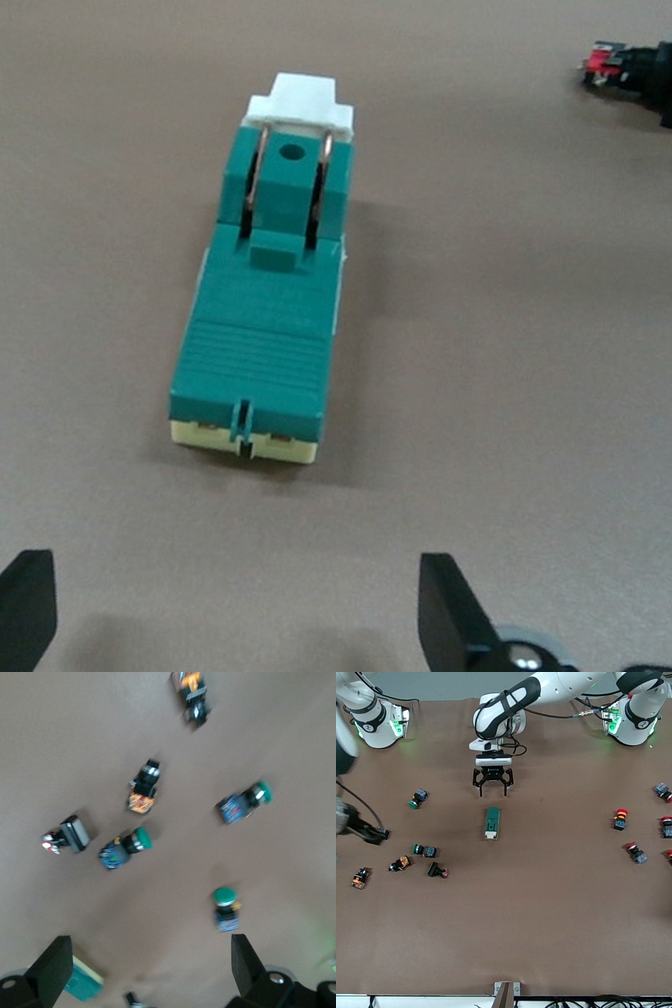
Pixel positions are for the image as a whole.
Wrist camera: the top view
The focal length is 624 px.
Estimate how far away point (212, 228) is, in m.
0.250
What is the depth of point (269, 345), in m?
0.180
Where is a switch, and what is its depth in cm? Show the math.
Location: (268, 306)
Endpoints: (203, 255), (342, 274)
Apparent size = √((342 − 203)² + (274 − 255)²) = 140 px
True size ≈ 4.4 cm
Depth = focal length × true size ÷ apparent size = 624 × 4.4 ÷ 140 = 19.6 cm
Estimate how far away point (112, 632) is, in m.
0.158
